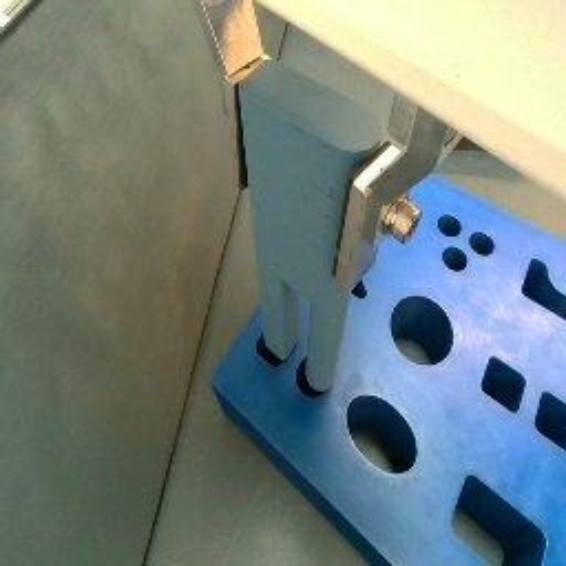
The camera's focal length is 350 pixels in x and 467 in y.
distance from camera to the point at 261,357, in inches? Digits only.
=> 10.3
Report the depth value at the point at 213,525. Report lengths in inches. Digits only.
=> 9.8
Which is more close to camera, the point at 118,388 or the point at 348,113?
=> point at 348,113
